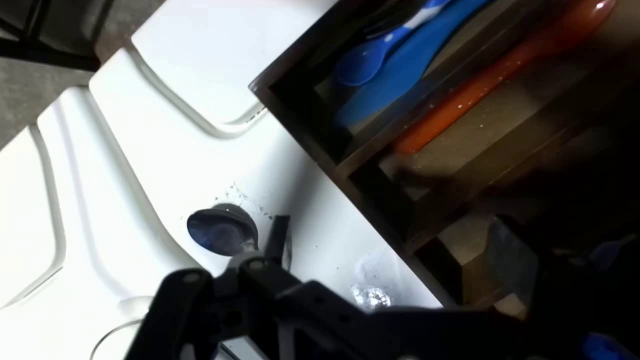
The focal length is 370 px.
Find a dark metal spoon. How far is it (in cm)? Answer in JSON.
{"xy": [222, 230], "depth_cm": 27.2}
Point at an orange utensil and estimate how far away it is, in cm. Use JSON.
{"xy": [460, 108], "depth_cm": 24.7}
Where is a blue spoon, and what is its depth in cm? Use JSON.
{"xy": [362, 65], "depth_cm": 23.2}
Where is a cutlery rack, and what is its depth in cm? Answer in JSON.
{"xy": [335, 172], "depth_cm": 22.2}
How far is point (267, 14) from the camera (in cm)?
27.5
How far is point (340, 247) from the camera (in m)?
0.292
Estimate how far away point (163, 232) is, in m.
0.292
